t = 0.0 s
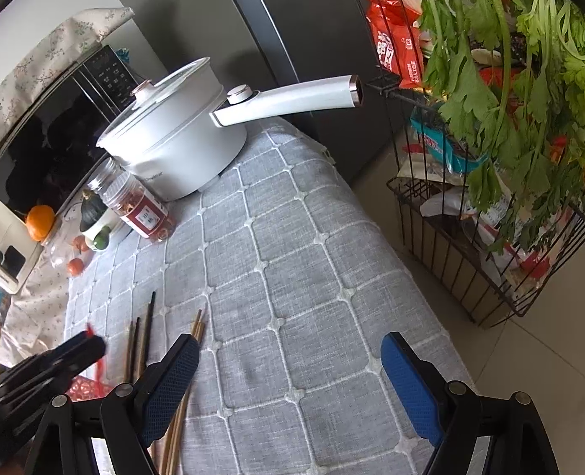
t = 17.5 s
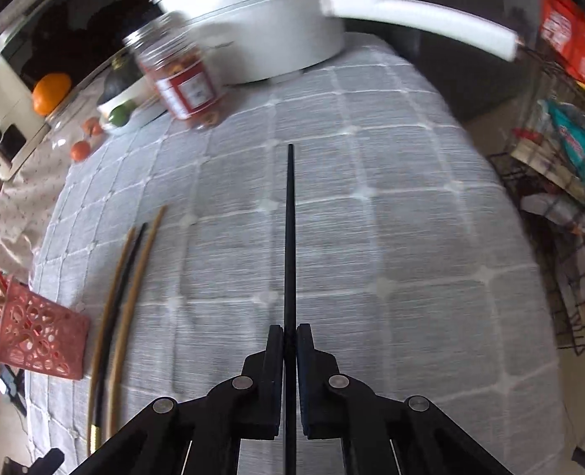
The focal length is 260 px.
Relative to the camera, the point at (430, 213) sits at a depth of 16cm.
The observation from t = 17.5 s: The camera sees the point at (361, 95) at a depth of 23cm.
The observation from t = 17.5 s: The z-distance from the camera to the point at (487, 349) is 11cm.
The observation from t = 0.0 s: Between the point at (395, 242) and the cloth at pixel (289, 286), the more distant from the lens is the point at (395, 242).
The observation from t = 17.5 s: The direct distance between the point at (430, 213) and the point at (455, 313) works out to 7cm.
